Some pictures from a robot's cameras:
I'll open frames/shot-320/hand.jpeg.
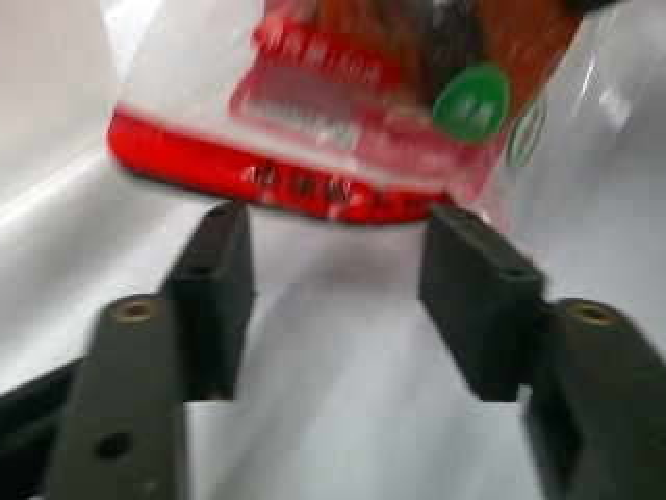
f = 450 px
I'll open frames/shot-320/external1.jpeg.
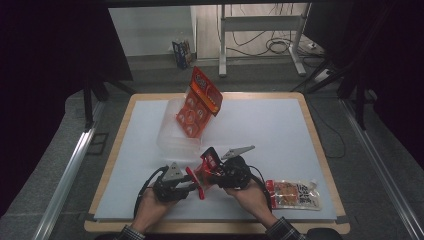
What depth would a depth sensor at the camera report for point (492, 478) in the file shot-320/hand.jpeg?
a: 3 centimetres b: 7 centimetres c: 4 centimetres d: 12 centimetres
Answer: d
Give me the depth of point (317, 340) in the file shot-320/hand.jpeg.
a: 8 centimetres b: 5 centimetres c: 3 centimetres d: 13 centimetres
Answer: d
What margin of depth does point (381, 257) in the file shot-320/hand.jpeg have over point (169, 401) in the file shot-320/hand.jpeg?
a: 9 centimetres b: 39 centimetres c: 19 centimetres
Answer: a
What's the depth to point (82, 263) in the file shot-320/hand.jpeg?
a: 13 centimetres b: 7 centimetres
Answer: a
